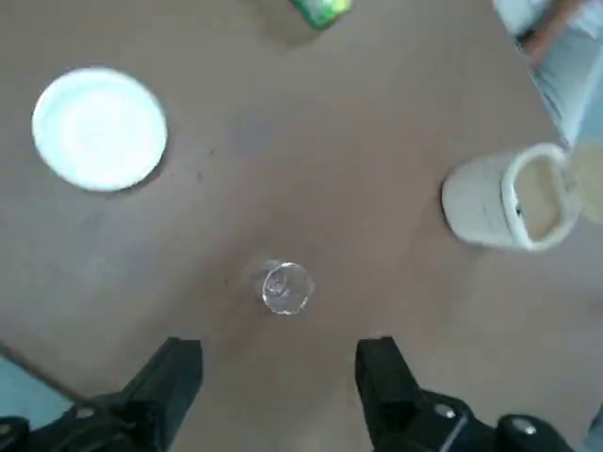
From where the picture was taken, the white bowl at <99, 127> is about 39.9cm away.
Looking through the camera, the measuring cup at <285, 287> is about 49.5cm away.
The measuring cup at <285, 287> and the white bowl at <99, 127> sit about 29.4cm from each other.
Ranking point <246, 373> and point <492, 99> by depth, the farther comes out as point <492, 99>.
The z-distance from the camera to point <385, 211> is 55.1cm.
